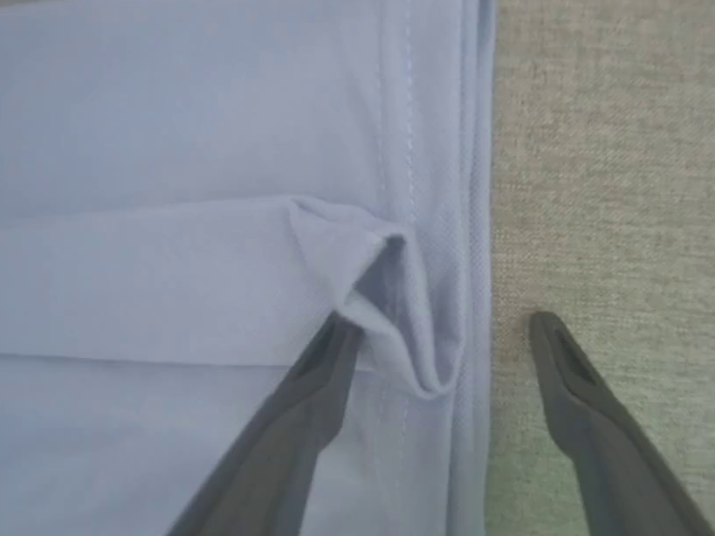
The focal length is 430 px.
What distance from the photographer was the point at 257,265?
113mm

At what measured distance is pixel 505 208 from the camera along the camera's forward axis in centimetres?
9.6

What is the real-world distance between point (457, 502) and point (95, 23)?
154mm

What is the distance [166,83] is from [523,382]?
0.117 metres

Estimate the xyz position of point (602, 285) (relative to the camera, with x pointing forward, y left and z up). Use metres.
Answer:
(0.090, -0.056, -0.004)

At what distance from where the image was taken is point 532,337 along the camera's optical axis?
0.090m

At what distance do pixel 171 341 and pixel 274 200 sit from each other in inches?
1.85

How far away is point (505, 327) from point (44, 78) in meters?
0.139

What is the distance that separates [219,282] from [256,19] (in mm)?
66

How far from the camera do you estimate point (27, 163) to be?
13.2cm

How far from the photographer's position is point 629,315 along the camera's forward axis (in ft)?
0.292

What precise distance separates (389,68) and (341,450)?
94 mm

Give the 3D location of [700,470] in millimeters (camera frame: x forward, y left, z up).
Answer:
(86, -79, -47)

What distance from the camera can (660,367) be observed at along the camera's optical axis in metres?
0.087

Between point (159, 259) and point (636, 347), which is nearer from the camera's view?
point (636, 347)

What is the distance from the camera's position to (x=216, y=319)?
0.117m

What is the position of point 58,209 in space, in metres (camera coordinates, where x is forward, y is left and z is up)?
(0.132, 0.082, 0.016)

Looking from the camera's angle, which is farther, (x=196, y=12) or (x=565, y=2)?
(x=196, y=12)

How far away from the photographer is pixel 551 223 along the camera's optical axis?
9.3 centimetres

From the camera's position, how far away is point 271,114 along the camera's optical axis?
112mm

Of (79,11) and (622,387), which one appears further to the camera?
(79,11)
